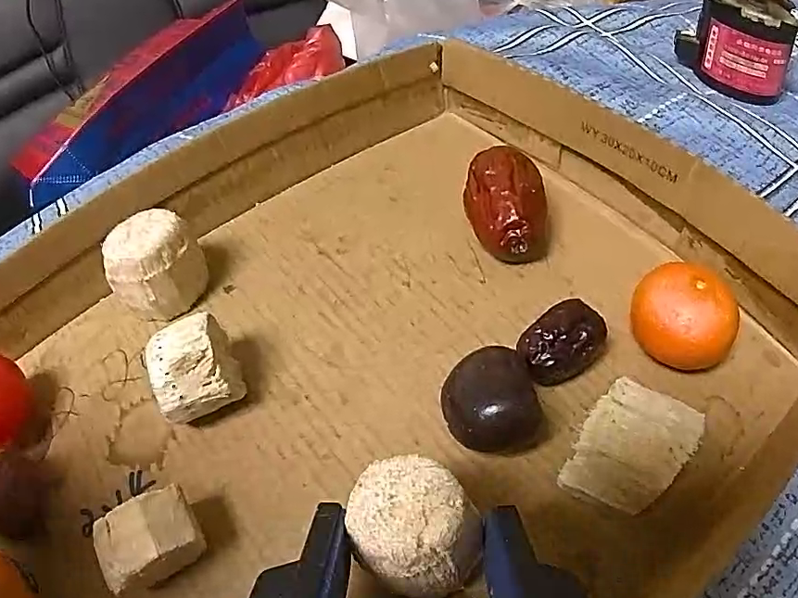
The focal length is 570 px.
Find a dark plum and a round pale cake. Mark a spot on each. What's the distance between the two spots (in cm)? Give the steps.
Dark plum: at (490, 399), depth ≈ 13.6 cm
Round pale cake: at (415, 527), depth ≈ 10.7 cm
Gap in the image plane ≈ 3.0 cm
Depth gap = 13.6 - 10.7 = 2.9 cm
Straight-line distance = sqrt(gap in the image plane^2 + depth gap^2) = sqrt(3.0^2 + 2.9^2) = 4.2 cm
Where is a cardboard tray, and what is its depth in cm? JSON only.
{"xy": [697, 214], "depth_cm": 16.6}
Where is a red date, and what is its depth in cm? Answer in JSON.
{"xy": [504, 203], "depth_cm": 17.3}
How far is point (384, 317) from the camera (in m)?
0.176
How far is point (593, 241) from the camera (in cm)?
19.1
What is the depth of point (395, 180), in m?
0.217
